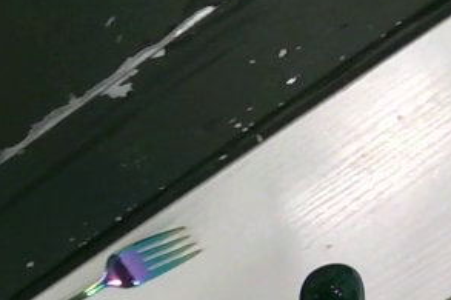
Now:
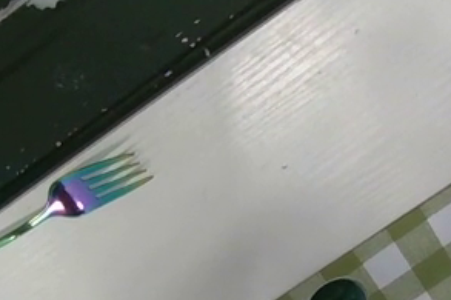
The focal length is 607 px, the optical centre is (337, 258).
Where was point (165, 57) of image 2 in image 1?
[220, 141]
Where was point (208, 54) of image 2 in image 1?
[260, 139]
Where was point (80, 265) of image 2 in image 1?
out of view
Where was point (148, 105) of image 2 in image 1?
[202, 184]
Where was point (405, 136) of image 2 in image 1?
[449, 218]
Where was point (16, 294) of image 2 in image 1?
out of view
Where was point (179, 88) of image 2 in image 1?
[231, 169]
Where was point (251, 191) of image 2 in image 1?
[296, 269]
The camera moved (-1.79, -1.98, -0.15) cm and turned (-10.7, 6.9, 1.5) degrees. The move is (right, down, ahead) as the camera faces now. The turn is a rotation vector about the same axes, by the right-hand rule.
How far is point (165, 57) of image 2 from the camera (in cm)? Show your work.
In image 1: (220, 141)
Lens distortion: small
With the camera's turn undone = (220, 141) rotated by (10.7, -6.9, -1.5) degrees = (128, 16)
Parallax in y = 16 - 57 = -41 px
Pixels from centre = 16 - 258 = -242 px
Depth = (focal length * move down - pixels from centre * move ahead) / parallax = (607 * (-1.98) - (-242) * (-0.15)) / (-41) = (-1201.86 - 36.3) / (-41) = -1238.16 / (-41) = 30.2 cm
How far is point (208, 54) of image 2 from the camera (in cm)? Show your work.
In image 1: (260, 139)
Lens distortion: small
With the camera's turn undone = (260, 139) rotated by (10.7, -6.9, -1.5) degrees = (172, 14)
Parallax in y = 14 - 54 = -40 px
Pixels from centre = 14 - 258 = -244 px
Depth = (focal length * move down - pixels from centre * move ahead) / parallax = (607 * (-1.98) - (-244) * (-0.15)) / (-40) = (-1201.86 - 36.6) / (-40) = -1238.46 / (-40) = 31.0 cm
